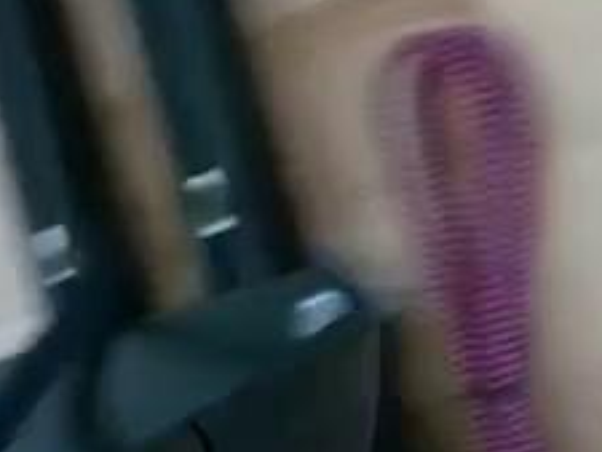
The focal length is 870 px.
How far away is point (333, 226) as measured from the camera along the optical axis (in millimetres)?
208

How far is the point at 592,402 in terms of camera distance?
17.4cm

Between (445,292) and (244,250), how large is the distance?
1.89 inches

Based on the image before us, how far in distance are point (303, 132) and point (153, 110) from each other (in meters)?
0.037

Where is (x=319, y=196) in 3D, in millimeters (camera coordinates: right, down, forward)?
(5, -7, 209)

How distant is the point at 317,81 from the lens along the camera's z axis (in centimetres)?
20.6

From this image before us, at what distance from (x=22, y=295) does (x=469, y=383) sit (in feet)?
0.496

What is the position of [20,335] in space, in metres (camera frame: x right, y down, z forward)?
(-0.083, 0.033, 0.281)

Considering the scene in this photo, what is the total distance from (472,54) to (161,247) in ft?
0.338

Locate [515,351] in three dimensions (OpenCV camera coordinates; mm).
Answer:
(45, 27, 179)

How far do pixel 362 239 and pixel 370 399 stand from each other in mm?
107

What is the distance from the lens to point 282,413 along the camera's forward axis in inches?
3.10

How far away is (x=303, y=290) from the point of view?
18.9 centimetres

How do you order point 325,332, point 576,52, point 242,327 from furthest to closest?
point 242,327, point 576,52, point 325,332

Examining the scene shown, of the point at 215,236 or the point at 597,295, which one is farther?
the point at 215,236

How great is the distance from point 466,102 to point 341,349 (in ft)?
0.329

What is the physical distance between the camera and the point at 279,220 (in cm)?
20.7

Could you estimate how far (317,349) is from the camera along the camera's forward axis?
0.094 meters

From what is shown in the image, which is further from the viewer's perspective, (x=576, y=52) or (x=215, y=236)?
(x=215, y=236)

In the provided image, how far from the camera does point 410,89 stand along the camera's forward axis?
0.620ft

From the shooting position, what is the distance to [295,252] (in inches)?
8.16

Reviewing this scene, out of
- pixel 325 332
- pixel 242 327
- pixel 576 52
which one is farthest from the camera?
pixel 242 327

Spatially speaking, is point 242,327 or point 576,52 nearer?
point 576,52
